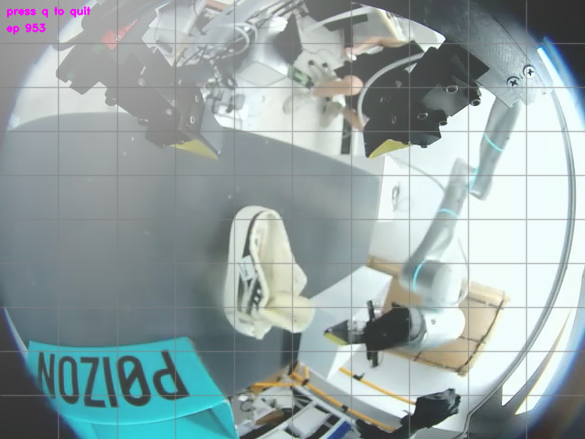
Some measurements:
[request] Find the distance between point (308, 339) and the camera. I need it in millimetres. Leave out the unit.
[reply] 536
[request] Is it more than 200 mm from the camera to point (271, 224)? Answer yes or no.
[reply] yes
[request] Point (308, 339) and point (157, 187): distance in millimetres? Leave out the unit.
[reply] 577
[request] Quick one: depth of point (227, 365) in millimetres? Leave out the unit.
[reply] 354
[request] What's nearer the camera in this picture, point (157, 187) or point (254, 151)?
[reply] point (157, 187)
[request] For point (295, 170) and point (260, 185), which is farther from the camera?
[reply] point (295, 170)
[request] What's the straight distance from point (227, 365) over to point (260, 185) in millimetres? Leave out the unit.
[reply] 421
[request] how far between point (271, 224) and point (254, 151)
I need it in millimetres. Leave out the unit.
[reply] 128
